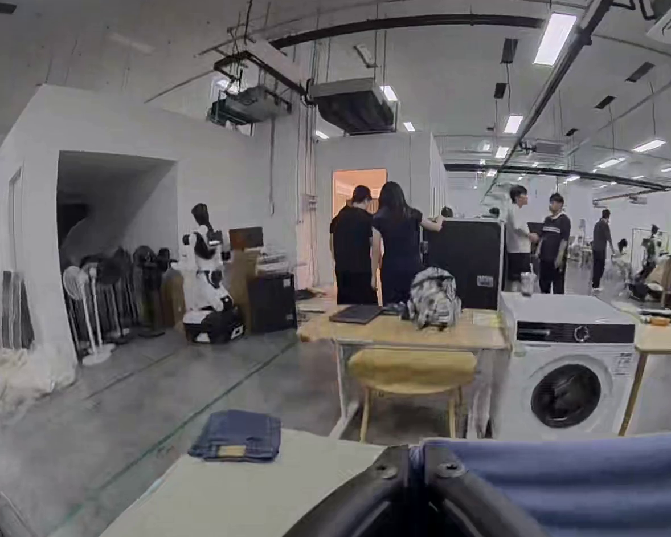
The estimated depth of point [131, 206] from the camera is 495 centimetres.
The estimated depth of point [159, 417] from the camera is 209 centimetres.
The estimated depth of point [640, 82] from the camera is 457 centimetres.
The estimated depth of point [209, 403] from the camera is 229 centimetres.
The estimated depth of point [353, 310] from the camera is 185 centimetres.
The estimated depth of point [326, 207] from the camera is 676 centimetres.
